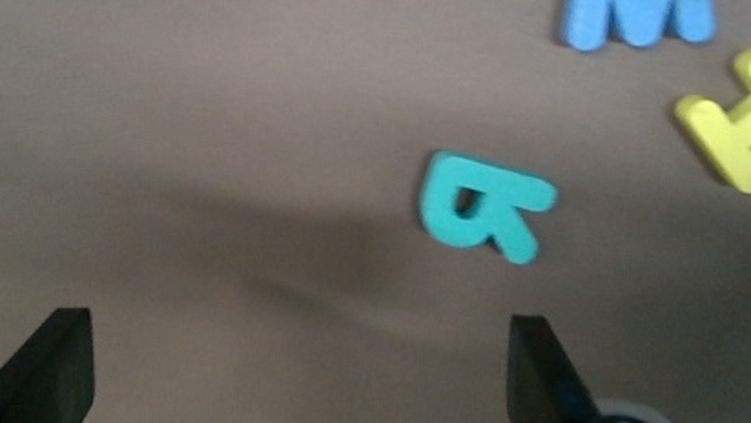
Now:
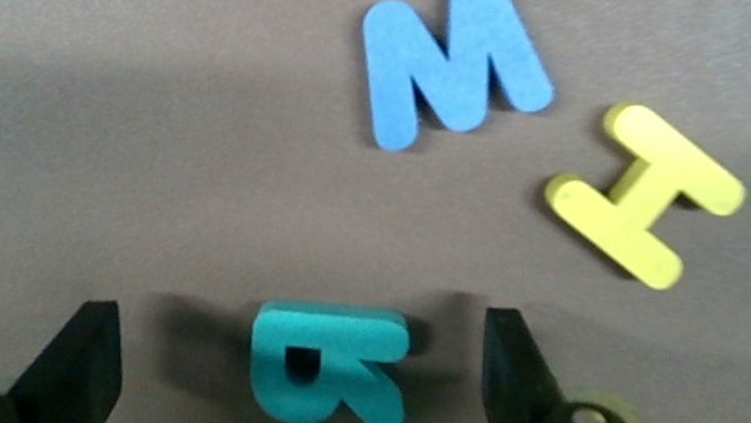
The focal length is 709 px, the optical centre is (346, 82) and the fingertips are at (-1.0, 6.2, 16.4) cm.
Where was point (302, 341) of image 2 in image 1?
[470, 184]
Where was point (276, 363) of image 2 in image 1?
[445, 197]
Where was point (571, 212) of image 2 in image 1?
[700, 124]
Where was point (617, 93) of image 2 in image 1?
out of view
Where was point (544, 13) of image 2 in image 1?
out of view
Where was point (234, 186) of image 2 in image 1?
[441, 57]
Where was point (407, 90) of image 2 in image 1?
[604, 5]
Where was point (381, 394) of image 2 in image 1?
[523, 234]
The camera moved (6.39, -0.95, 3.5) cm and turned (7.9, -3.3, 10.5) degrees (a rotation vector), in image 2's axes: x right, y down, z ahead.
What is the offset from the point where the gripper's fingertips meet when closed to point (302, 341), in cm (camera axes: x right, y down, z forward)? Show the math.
In image 1: (470, 184)
Lens distortion: small
Without the rotation = (470, 184) rotated by (-7.9, 3.3, -10.5) degrees = (543, 258)
Disparity in x = 543 - 302 = 241 px
Pixels from centre = 543 - 346 = 197 px
Depth = (focal length × move right - pixels from centre × move ahead) / disparity = (709 × 6.39 - 197 × 3.5) / 241 = (4530.51 - 689.5) / 241 = 3841.01 / 241 = 15.9 cm
Right of the camera = (x - centre x) × depth / focal length = (302 - 346) × 15.9 / 709 = -1.0 cm
Down from the camera = (y - centre y) × depth / focal length = (341 - 82) × 15.9 / 709 = 5.8 cm
Offset = (right, down, depth) - fingertips = (-1.0, 5.8, 15.9) - (-1.0, 6.2, 16.4) = (0.0, -0.4, -0.5) cm
If I closed now, would that point be between the fingertips? yes
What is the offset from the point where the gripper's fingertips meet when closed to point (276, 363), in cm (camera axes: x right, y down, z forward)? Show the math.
In image 1: (445, 197)
Lens distortion: small
Without the rotation = (445, 197) rotated by (-7.9, 3.3, -10.5) degrees = (520, 277)
Disparity in x = 520 - 276 = 244 px
Pixels from centre = 520 - 346 = 174 px
Depth = (focal length × move right - pixels from centre × move ahead) / disparity = (709 × 6.39 - 174 × 3.5) / 244 = (4530.51 - 609) / 244 = 3921.51 / 244 = 16.1 cm
Right of the camera = (x - centre x) × depth / focal length = (276 - 346) × 16.1 / 709 = -1.6 cm
Down from the camera = (y - centre y) × depth / focal length = (363 - 82) × 16.1 / 709 = 6.4 cm
Offset = (right, down, depth) - fingertips = (-1.6, 6.4, 16.1) - (-1.0, 6.2, 16.4) = (-0.6, 0.2, -0.3) cm
If I closed now, would that point be between the fingertips? yes
